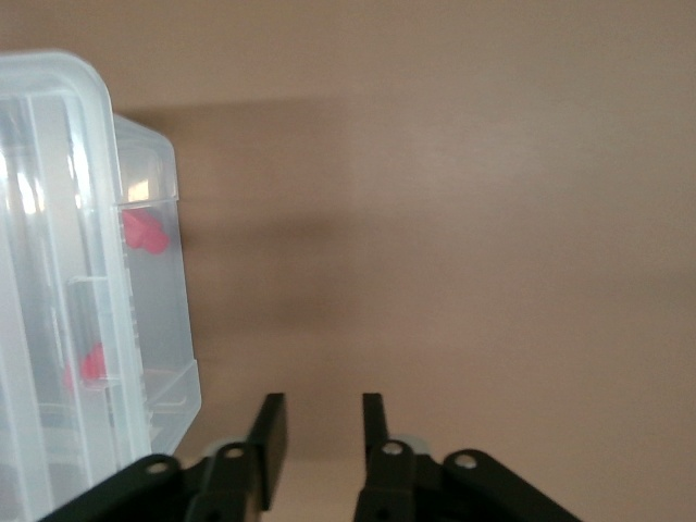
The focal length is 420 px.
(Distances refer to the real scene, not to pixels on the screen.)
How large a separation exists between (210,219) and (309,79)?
180 millimetres

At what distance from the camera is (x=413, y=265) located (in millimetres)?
447

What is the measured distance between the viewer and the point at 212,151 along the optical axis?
0.446 m

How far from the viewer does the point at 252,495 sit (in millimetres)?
104

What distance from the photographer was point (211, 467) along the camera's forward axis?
4.37 inches

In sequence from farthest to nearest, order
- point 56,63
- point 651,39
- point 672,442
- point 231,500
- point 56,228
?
point 672,442 > point 651,39 > point 56,228 > point 56,63 > point 231,500

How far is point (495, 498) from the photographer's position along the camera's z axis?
94 millimetres

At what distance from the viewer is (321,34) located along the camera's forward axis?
1.365 ft

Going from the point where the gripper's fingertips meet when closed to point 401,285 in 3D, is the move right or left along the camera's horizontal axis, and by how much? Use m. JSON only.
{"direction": "right", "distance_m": 0.065}

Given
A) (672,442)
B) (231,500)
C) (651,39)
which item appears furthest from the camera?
(672,442)

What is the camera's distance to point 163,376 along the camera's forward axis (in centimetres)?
43.0

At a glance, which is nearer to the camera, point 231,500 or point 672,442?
point 231,500

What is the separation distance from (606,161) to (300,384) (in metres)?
0.398

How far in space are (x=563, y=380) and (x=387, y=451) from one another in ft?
1.343

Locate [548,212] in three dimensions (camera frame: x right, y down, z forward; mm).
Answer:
(200, -51, 424)

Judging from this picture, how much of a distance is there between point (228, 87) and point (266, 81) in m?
0.041

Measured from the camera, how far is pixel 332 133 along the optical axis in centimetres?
43.2

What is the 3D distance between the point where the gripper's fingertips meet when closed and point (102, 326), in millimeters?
206

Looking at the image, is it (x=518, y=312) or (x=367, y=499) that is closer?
(x=367, y=499)

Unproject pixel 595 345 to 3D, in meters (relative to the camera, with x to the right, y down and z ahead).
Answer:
(0.259, 0.087, 0.442)

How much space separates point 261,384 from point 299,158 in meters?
0.260

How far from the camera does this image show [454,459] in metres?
0.110

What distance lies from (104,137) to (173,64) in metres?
0.218

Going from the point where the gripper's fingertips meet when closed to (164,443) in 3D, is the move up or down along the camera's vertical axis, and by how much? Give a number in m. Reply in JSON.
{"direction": "down", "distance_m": 0.121}

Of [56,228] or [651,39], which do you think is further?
[651,39]

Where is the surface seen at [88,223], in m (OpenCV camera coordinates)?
(-0.174, -0.026, 0.278)

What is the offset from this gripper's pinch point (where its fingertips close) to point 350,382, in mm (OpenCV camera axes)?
(11, 76, 313)
